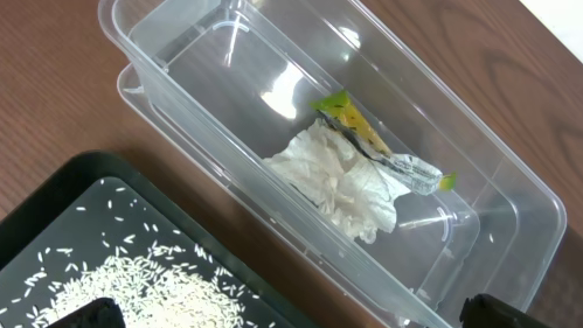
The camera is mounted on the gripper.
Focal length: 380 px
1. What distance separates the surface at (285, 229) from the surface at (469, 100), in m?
0.246
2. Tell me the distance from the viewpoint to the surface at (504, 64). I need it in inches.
16.9
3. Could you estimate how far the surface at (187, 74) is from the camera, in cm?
32.3
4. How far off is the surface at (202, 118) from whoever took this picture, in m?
0.214
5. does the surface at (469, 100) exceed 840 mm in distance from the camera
no
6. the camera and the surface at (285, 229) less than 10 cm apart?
no
